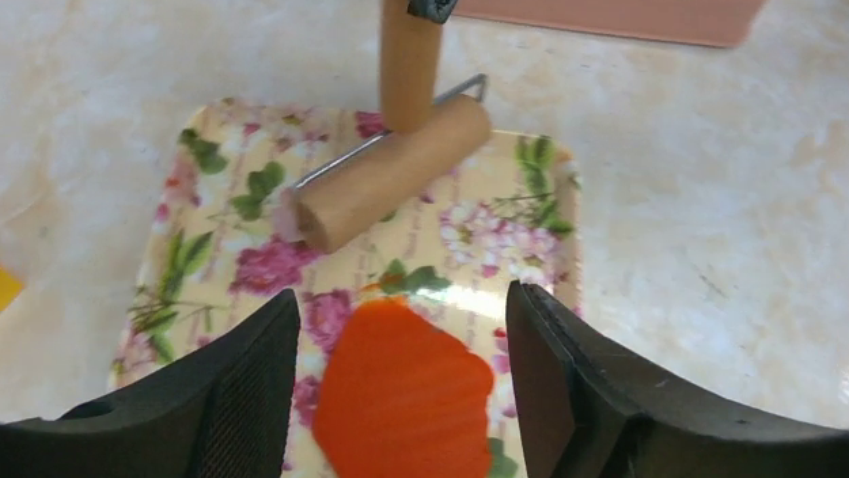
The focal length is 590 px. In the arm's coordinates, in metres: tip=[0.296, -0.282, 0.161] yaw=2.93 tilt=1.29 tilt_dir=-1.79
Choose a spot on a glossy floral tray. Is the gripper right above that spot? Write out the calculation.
Glossy floral tray: at (484, 234)
Where the gripper would land: (409, 386)
Error right in the image ≈ 0.039 m
Error up in the image ≈ 0.079 m
Image right, in the arm's axes = (cos(yaw), sin(yaw)) = (cos(2.93), sin(2.93)) = (-0.978, 0.210)
Image up, in the arm's axes = (-sin(yaw), cos(yaw)) = (-0.210, -0.978)
Move = error right * image right + error up * image up = 0.039 * (-0.978, 0.210) + 0.079 * (-0.210, -0.978) = (-0.055, -0.069) m
Target = tip + move = (0.296, -0.282) + (-0.055, -0.069) = (0.241, -0.351) m
Distance to move = sqrt((-0.055)^2 + (-0.069)^2) = 0.088 m
Lined up (within 0.02 m)? 0.088 >= 0.02, so no
